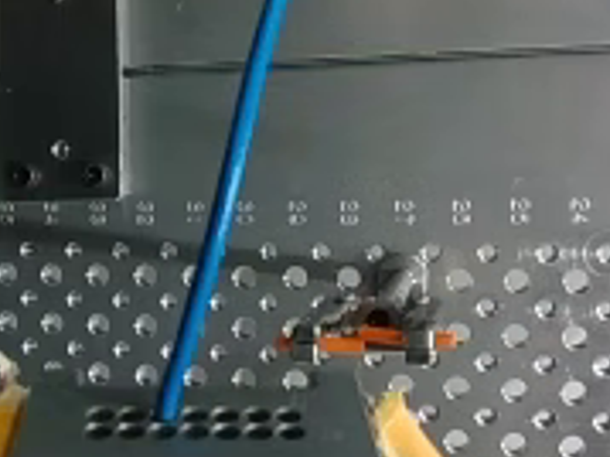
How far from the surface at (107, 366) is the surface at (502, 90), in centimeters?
Around 18.3 cm.
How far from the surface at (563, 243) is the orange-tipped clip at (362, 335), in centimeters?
Around 16.9 cm.
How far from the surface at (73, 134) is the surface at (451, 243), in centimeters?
Around 15.1 cm.
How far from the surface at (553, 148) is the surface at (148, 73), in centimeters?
Around 15.3 cm.
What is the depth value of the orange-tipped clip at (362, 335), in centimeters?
Close to 23.2 cm.
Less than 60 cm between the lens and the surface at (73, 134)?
Yes
